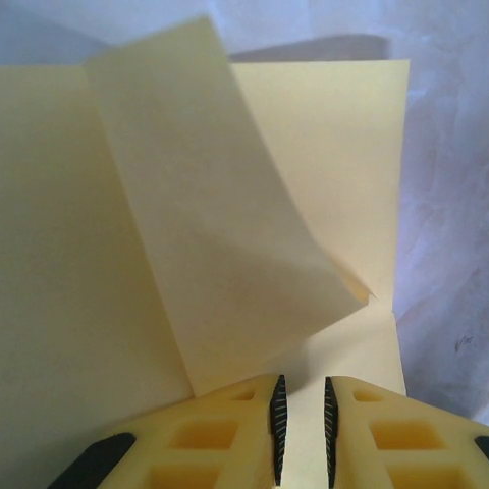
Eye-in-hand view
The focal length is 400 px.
Guess the length of the yellow paper seen at (248, 284).
About 6.5 cm.
How far does the yellow paper seen at (248, 284) lie from the point of view of this shot?
About 8.0 cm.
